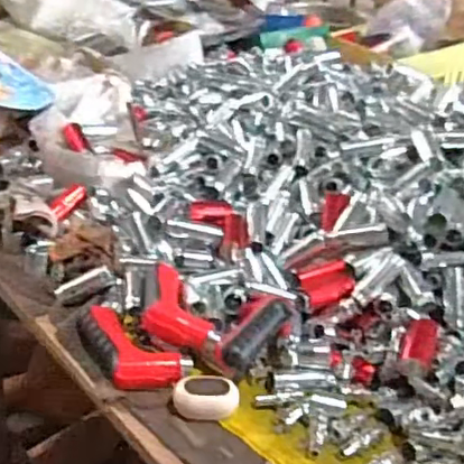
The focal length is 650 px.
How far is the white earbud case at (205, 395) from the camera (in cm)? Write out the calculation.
Opposite edges: (170, 398), (240, 398)
Physical span: about 6.9 cm
Span in pixels = 240 - 170 = 70 px
Depth = focal length * physical span / span in pixels = 650 * 6.9 / 70 = 64.1 cm
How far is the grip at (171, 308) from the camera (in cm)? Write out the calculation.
Opposite edges: (159, 264), (214, 342)
Physical span: about 10.6 cm
Span in pixels = sqrt((214 - 159)^2 + (342 - 264)^2) = 95 px
Depth = focal length * physical span / span in pixels = 650 * 10.6 / 95 = 72.5 cm
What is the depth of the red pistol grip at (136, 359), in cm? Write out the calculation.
Opposite edges: (77, 319), (175, 383)
Physical span: about 12.6 cm
Span in pixels = sqrt((175 - 77)^2 + (383 - 319)^2) = 117 px
Depth = focal length * physical span / span in pixels = 650 * 12.6 / 117 = 70.0 cm
